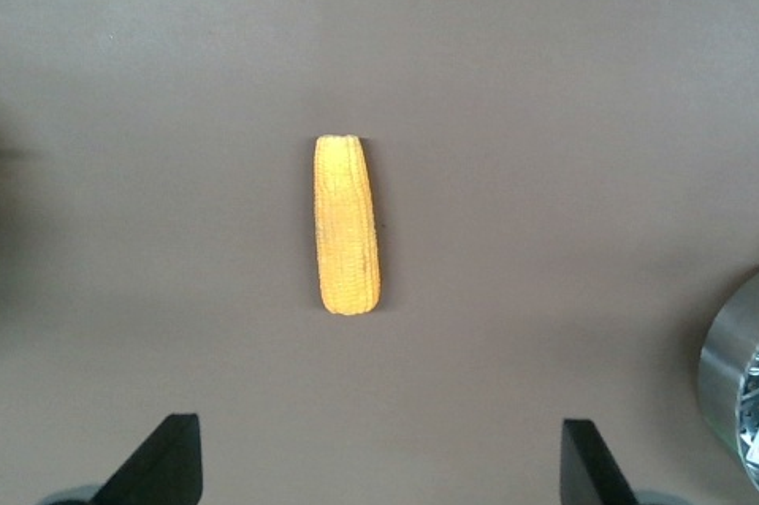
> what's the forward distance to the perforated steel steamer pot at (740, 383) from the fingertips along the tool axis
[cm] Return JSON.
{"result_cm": 31.3}
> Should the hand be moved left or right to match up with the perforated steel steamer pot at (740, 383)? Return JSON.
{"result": "right"}
